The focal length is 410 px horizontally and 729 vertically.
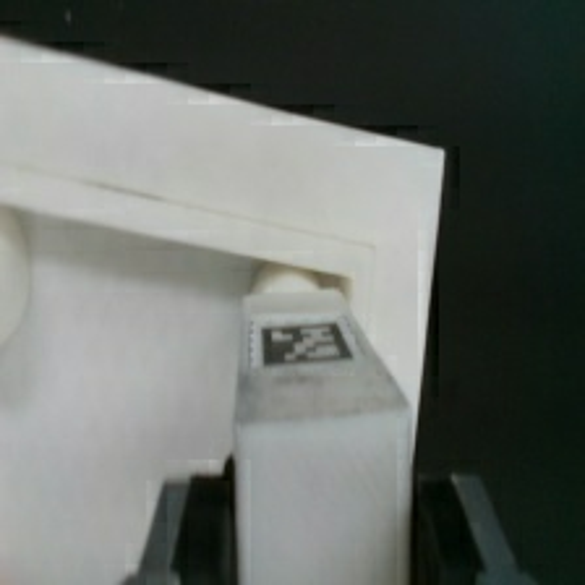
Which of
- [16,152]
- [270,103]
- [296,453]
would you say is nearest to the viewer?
[296,453]

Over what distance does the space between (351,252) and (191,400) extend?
0.247 feet

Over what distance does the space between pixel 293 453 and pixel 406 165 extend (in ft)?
0.271

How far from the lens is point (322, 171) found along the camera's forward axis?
5.26 inches

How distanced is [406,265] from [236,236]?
5.7 centimetres

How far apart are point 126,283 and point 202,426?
44 mm

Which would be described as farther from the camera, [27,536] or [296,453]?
[27,536]

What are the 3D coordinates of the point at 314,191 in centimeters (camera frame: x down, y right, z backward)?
(-1.8, 0.6, -13.4)

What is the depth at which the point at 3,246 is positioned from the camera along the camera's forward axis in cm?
14.4

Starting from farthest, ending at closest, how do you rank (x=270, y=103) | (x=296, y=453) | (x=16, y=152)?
1. (x=270, y=103)
2. (x=16, y=152)
3. (x=296, y=453)

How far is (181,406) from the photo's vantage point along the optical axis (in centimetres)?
16.8

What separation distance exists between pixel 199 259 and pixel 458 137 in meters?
0.105

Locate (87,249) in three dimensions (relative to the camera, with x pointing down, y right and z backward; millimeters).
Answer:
(-8, -80, -158)

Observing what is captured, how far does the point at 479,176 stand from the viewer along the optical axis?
0.165m

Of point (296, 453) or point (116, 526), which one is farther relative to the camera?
point (116, 526)

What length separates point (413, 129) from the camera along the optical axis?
16.1cm

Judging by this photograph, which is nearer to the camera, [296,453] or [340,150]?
[296,453]

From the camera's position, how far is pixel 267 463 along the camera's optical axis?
0.071 meters

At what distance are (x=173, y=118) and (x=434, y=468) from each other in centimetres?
13.3

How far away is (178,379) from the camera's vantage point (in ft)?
0.546

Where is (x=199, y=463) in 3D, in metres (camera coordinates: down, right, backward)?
(0.041, -0.040, -0.171)

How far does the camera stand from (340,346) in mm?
93

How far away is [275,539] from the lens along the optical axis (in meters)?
0.073
